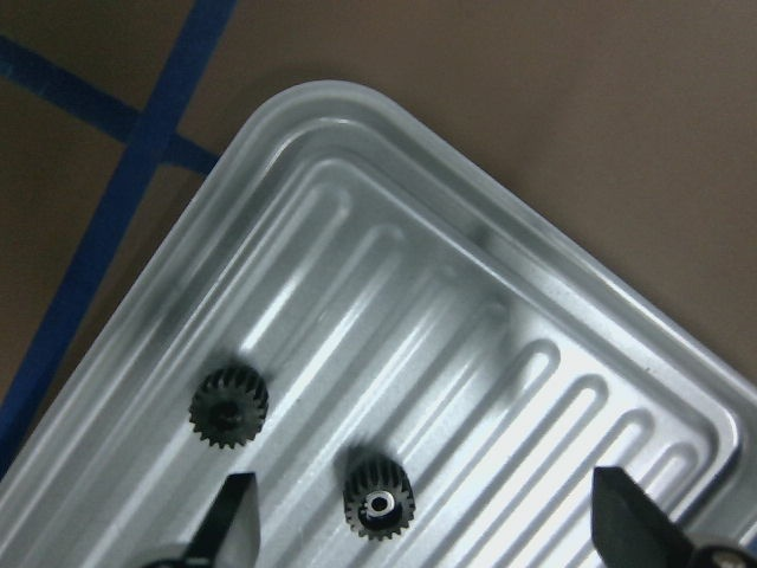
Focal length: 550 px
Operator: What planar move lines the claw up with the gear at 230,401, no forward motion in centimeters?
Robot: left 5.5 centimetres, then up 2.4 centimetres
